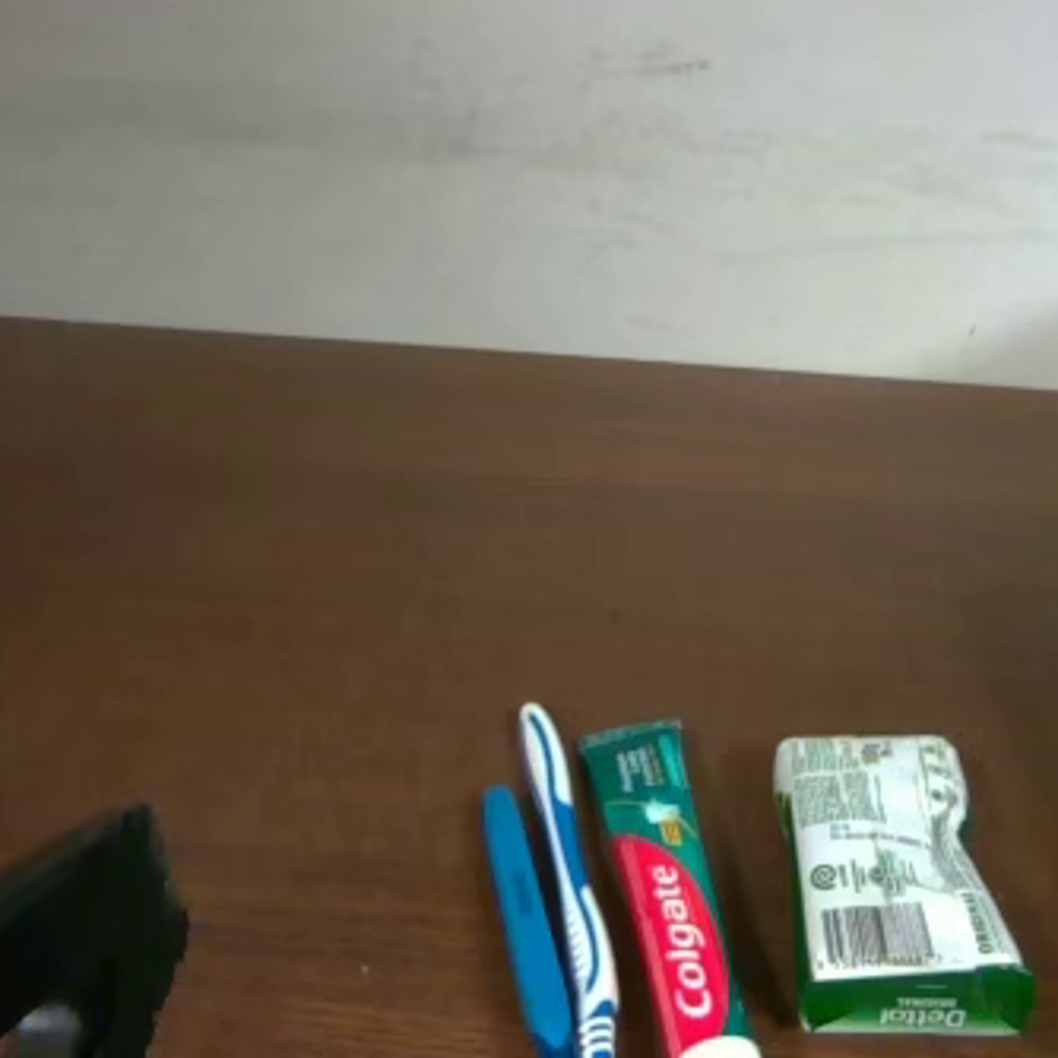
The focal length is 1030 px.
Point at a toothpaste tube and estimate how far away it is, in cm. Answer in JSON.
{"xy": [631, 755], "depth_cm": 32.8}
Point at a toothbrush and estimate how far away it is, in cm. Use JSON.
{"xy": [590, 958], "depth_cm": 26.1}
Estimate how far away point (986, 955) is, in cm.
24.6
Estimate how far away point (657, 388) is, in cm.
60.4
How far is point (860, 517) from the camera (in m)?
0.485
